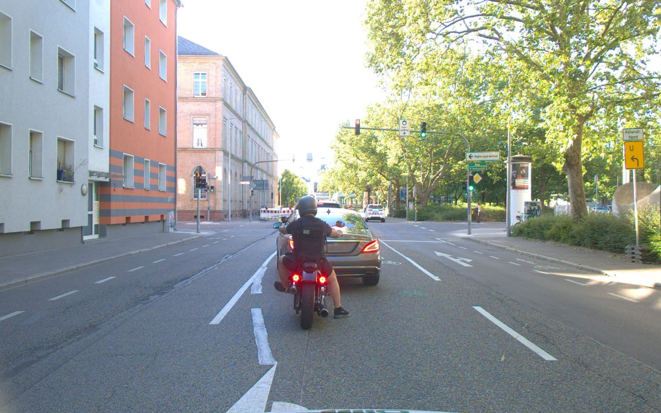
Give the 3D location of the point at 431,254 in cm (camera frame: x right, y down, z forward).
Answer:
(306, 155, 1776)

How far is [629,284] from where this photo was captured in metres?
11.6

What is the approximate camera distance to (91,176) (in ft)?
65.9

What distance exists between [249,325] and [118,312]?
2341 millimetres

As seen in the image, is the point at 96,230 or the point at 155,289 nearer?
the point at 155,289

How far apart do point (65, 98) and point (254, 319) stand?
13842 millimetres

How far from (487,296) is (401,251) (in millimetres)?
8977

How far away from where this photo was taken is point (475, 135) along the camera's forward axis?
5025cm

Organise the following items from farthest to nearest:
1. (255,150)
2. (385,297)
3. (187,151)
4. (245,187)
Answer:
(255,150) > (245,187) > (187,151) > (385,297)

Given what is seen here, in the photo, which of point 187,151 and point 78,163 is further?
point 187,151

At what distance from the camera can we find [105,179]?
2141 centimetres

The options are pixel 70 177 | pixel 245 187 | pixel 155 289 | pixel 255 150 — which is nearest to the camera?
pixel 155 289

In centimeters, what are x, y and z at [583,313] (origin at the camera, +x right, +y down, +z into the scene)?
(368, 156, 825)

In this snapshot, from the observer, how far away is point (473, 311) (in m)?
8.13

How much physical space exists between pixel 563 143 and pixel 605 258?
6.79 meters

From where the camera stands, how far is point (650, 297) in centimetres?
991

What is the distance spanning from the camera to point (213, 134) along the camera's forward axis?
48173 millimetres

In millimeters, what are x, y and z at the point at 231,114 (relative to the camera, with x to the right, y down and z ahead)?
(-9941, -8054, 52949)

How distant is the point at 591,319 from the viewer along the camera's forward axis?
7.74 meters

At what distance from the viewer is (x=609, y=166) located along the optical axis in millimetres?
21584

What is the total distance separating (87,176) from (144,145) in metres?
6.39

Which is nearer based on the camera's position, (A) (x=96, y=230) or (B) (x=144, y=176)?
(A) (x=96, y=230)

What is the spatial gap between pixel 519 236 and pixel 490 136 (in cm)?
2642
